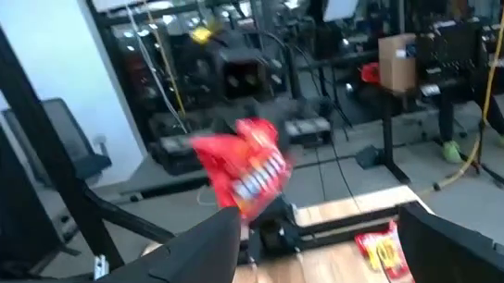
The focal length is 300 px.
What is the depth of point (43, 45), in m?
2.694
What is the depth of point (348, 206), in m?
0.835
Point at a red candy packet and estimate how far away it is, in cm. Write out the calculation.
Location: (243, 160)
Endpoints: (233, 135), (265, 207)
Size in pixels = sqrt((265 - 233)**2 + (207 - 135)**2) = 79 px
True size ~ 6.8 cm
Distance from the camera = focal length * true size / size in pixels = 300 * 6.8 / 79 = 25.8 cm
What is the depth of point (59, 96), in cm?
280.3
